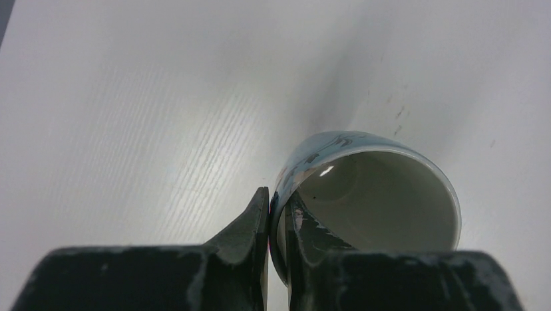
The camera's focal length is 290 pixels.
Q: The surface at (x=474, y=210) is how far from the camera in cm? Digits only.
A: 26.5
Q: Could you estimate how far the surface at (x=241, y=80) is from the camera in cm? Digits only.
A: 24.6
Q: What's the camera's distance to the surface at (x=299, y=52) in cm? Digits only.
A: 24.2
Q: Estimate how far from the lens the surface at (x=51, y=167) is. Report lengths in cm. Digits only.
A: 25.9
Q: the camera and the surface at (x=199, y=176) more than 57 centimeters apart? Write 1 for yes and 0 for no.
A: 0
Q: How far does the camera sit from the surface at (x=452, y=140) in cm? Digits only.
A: 25.4
